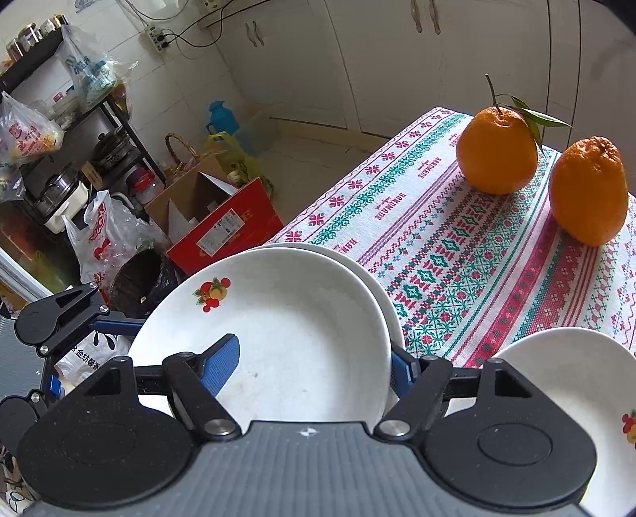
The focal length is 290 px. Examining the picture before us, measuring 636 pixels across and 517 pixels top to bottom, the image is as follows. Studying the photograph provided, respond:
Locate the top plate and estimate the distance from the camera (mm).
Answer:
[278,338], 167 mm

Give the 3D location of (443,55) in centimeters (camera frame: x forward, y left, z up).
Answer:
(64.2, -40.9, 65.3)

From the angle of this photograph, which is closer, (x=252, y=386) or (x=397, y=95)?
(x=252, y=386)

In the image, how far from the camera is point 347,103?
1.093 metres

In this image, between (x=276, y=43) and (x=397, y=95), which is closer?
(x=397, y=95)

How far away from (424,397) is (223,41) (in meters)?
1.741

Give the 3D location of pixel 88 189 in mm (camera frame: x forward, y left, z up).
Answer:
(977, 943, 358)

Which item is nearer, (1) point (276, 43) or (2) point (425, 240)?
(2) point (425, 240)

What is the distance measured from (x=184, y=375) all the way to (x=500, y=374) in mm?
98

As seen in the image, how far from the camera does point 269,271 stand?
18.1 centimetres

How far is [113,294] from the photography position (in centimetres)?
79.9

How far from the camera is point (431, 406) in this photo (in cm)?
6.4

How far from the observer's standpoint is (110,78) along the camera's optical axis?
2.278 feet

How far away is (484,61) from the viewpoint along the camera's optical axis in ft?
1.843

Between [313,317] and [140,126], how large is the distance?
5.186 ft

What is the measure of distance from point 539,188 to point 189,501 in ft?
1.094

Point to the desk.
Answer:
(457, 247)

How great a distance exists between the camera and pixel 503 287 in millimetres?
184

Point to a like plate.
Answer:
(360, 271)

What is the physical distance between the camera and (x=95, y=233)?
90.2 centimetres
